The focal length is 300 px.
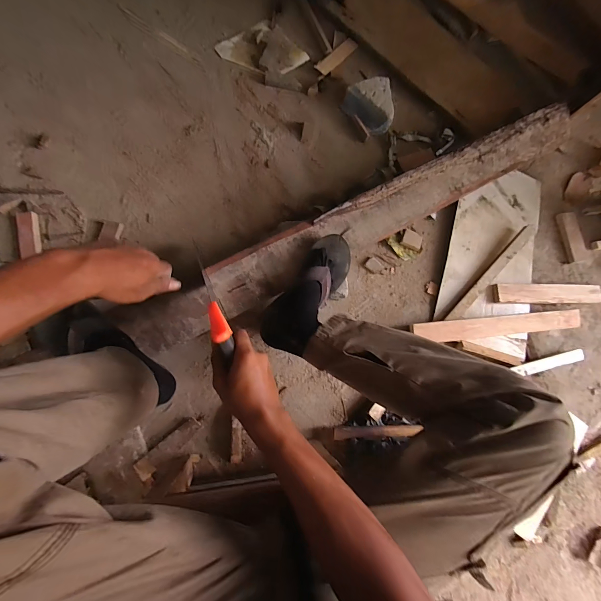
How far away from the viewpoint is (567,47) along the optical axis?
903mm

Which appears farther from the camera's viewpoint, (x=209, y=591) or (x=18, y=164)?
(x=18, y=164)

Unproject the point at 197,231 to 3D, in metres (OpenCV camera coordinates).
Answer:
(-0.257, -0.173, 0.751)

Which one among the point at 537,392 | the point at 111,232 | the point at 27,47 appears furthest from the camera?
the point at 27,47

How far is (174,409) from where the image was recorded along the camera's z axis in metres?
0.676

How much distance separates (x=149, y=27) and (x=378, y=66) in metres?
0.662

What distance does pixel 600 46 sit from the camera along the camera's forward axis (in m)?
0.847

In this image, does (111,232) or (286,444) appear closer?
(286,444)

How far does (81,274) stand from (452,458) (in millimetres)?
484

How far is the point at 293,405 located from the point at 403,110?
3.014ft

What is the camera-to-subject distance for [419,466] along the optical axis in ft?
1.315

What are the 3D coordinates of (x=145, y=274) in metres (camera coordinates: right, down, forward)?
(-0.188, -0.031, 0.365)

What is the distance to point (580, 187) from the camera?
36.89 inches

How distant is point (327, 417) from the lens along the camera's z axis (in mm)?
725

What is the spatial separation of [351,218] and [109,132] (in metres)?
0.658

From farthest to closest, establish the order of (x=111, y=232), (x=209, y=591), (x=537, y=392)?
1. (x=111, y=232)
2. (x=537, y=392)
3. (x=209, y=591)

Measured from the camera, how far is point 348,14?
2.969 feet

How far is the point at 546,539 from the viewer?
2.605 ft

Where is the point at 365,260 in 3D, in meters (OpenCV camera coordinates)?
(0.174, -0.106, 0.797)

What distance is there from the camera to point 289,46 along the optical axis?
2.834 ft

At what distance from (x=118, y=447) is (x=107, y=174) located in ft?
2.102

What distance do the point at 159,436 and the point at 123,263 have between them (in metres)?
0.481

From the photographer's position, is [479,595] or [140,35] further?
[140,35]
